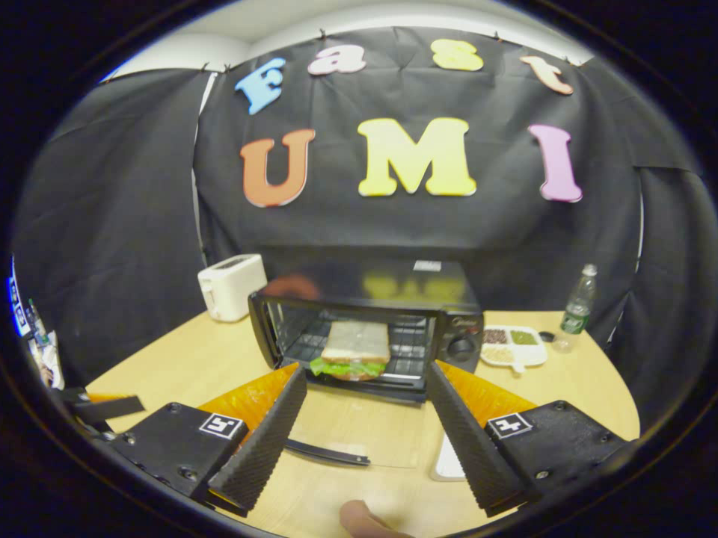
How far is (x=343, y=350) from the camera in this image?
1.291ft

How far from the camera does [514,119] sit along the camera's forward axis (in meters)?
0.51

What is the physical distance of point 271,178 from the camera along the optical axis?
75.5 cm

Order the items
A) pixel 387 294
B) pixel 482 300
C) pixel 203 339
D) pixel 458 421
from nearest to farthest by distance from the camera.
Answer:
pixel 458 421 < pixel 387 294 < pixel 203 339 < pixel 482 300

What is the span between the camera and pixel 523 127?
19.84 inches

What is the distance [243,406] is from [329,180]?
0.74 meters

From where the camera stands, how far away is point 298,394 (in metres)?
0.12

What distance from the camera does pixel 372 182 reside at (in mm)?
693

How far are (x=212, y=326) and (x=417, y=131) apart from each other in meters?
0.93

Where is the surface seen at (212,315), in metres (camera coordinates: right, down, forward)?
(-0.457, 0.161, 0.635)

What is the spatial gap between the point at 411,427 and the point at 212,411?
1.057ft

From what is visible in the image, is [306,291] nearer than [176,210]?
Yes

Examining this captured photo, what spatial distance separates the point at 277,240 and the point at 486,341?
0.74 m

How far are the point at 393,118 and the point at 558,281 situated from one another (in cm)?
81.5

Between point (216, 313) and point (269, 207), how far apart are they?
17.58 inches

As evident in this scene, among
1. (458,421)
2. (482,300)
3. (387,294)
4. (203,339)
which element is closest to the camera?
(458,421)

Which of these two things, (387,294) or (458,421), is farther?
(387,294)

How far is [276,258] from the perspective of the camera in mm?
847

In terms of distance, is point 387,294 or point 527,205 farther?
point 527,205

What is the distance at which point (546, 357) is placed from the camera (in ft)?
1.18

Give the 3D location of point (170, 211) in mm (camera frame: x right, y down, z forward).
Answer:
(-774, -271, 735)

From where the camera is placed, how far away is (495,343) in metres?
0.45

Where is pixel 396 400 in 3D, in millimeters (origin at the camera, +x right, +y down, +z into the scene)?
(57, 235, 323)
